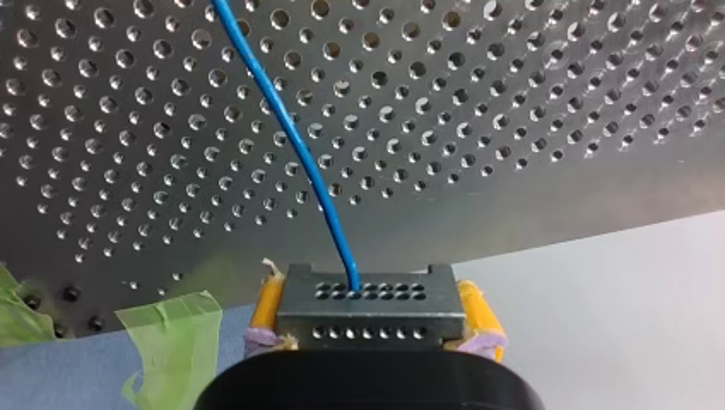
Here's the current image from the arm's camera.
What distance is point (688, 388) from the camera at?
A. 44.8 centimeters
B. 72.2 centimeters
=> A. 44.8 centimeters
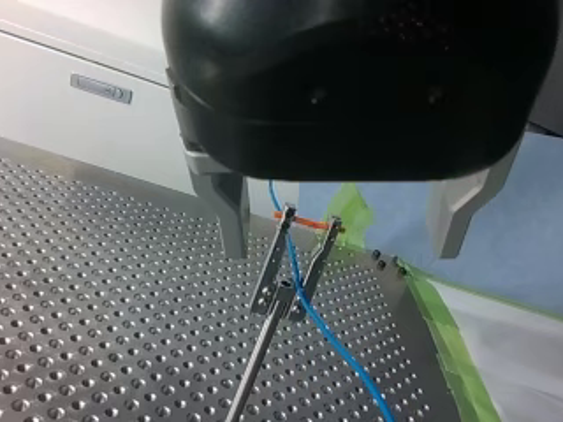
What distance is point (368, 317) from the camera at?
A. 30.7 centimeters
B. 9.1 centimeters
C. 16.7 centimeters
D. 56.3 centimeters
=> D. 56.3 centimeters
